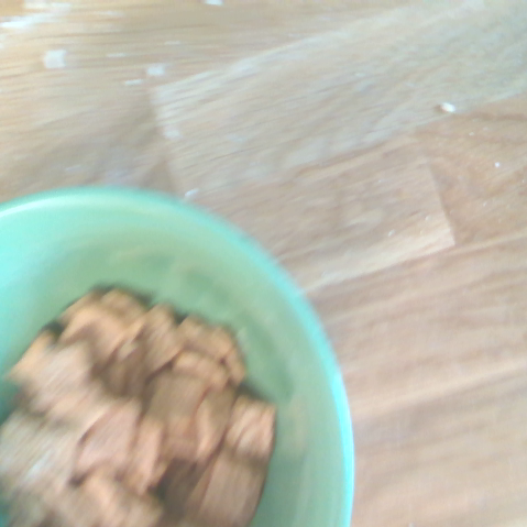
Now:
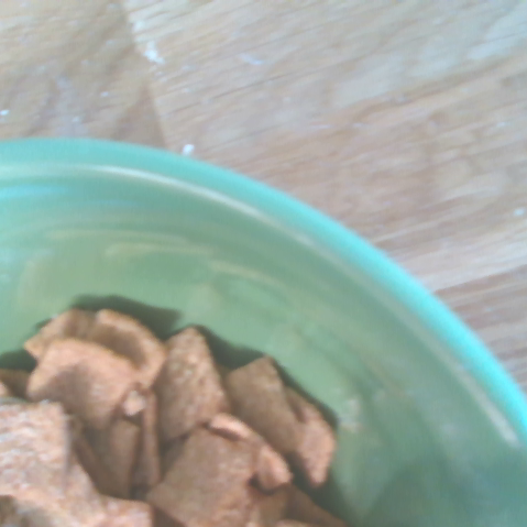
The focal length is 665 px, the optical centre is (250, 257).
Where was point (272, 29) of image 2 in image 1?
[244, 119]
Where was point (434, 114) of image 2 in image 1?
[342, 174]
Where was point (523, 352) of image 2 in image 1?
[394, 317]
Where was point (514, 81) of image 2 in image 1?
[388, 155]
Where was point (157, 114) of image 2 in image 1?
[172, 170]
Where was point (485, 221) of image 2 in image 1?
[372, 238]
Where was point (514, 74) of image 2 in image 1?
[388, 151]
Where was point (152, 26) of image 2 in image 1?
[169, 116]
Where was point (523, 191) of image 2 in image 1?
[394, 221]
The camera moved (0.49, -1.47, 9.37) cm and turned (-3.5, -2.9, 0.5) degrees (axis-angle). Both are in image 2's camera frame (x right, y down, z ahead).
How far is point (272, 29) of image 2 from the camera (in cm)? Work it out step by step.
In image 1: (244, 119)
Lens distortion: small
With the camera's turn undone = (244, 119) rotated by (3.5, 2.9, -0.5) degrees = (276, 76)
Parallax in y = 76 - 29 = 47 px
Pixels from centre = 76 - 257 = -181 px
Depth = (focal length · move down - pixels from centre · move ahead) / parallax = (665 · (-1.47) - (-181) · 9.37) / 47 = (-977.55 - (-1695.97)) / 47 = 718.42 / 47 = 15.3 cm
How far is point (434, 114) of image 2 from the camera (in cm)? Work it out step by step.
In image 1: (342, 174)
Lens distortion: small
With the camera's turn undone = (342, 174) rotated by (3.5, 2.9, -0.5) degrees = (377, 131)
Parallax in x = 377 - 434 = -57 px
Pixels from centre = 377 - 250 = 127 px
Depth = (focal length · move right - pixels from centre · move ahead) / parallax = (665 · 0.49 - 127 · 9.37) / (-57) = (325.85 - 1189.99) / (-57) = -864.14 / (-57) = 15.2 cm
